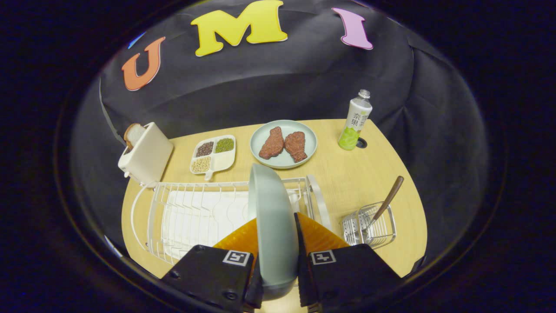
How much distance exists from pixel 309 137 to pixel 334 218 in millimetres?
288

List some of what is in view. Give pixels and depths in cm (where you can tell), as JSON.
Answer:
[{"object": "table", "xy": [356, 182], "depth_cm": 33.6}, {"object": "spoon", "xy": [386, 201], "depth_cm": 17.9}, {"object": "white toaster", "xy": [145, 158]}, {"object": "small wire basket", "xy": [369, 226]}, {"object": "bottle", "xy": [355, 121], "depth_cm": 32.1}, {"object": "white divided tray", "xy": [213, 155], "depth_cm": 41.1}]

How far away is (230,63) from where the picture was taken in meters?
0.373

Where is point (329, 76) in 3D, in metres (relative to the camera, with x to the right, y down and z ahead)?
(0.202, -0.405, 0.468)

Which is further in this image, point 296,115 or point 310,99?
point 296,115

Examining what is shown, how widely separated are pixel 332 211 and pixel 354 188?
0.098 meters

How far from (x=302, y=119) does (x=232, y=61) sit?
1.472ft

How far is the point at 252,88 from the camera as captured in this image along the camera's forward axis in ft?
1.588

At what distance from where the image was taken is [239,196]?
0.316m

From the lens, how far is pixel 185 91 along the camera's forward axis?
41.3 centimetres

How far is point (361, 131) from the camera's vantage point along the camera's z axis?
0.482 metres

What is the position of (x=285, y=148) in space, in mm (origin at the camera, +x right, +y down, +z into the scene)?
(9, -38, 425)

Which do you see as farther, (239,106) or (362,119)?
(239,106)

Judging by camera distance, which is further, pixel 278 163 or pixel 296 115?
pixel 296 115

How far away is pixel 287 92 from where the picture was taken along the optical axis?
0.525 metres

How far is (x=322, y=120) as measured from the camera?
1.755 ft

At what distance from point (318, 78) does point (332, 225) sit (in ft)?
1.959

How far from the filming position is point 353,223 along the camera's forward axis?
0.744 ft
